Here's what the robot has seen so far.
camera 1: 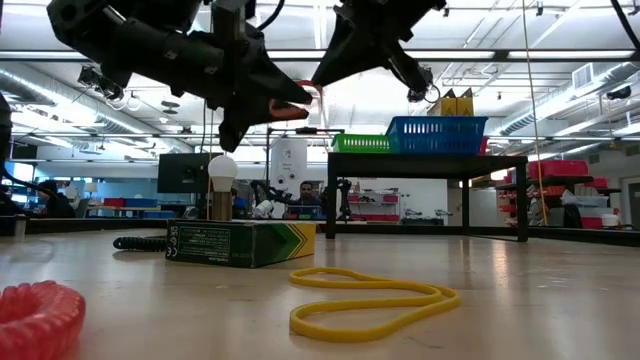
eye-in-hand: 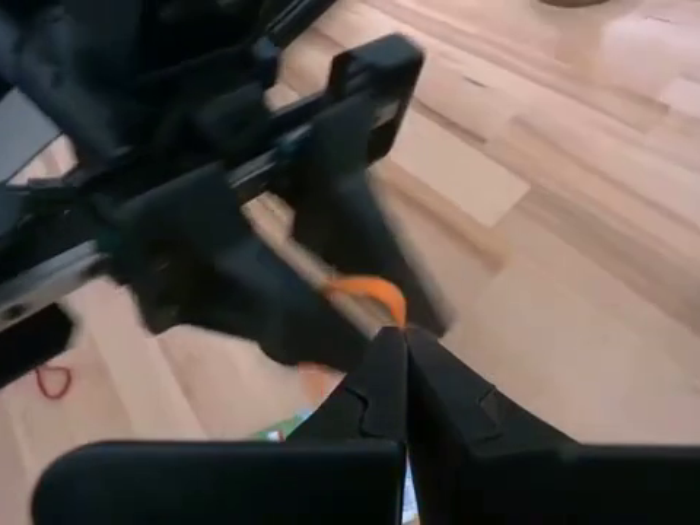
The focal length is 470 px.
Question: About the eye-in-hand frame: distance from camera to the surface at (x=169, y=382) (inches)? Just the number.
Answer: 13.9

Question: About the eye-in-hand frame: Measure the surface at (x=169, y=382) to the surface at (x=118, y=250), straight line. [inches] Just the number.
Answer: 10.2

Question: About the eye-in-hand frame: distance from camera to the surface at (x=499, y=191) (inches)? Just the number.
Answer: 12.5

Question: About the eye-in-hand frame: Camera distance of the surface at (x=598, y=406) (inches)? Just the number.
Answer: 9.4

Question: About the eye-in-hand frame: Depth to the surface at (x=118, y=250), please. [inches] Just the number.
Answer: 4.8

